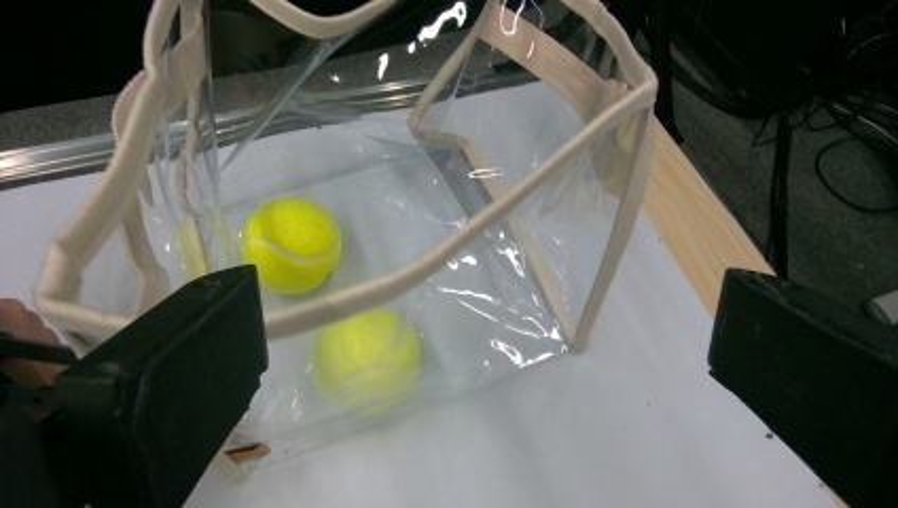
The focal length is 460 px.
Input: Of the two, the bag and the fuzzy yellow-green tennis ball at (291, 242), which one is farther back?
Output: The bag
Input: how wide would u say the fuzzy yellow-green tennis ball at (291, 242) is
Output: 62 millimetres
Input: Judging from the image, how far is the fuzzy yellow-green tennis ball at (291, 242) from the bag at (322, 125)?
Output: 152 millimetres
